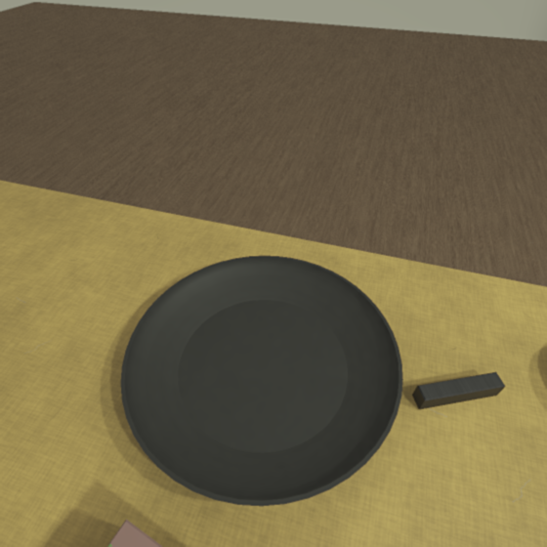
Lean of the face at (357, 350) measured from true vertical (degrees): 66
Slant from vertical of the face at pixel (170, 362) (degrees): 68
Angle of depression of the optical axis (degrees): 46
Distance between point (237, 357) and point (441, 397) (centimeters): 15.7
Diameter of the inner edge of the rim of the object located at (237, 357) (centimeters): 20.5
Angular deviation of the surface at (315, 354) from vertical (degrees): 90
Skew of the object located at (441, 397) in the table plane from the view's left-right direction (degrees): 10
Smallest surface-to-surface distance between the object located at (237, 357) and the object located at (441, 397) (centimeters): 1.5
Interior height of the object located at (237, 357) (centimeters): 2.3
